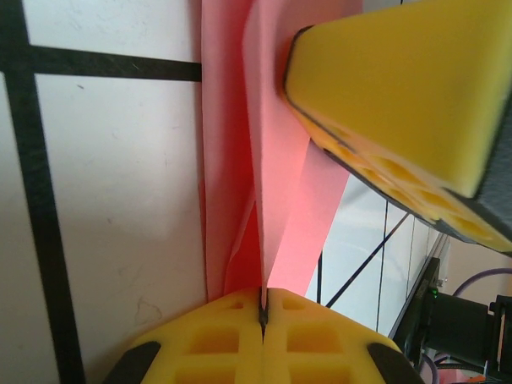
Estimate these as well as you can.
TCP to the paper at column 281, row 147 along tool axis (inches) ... 0.6
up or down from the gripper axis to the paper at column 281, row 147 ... up
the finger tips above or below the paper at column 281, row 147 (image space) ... below
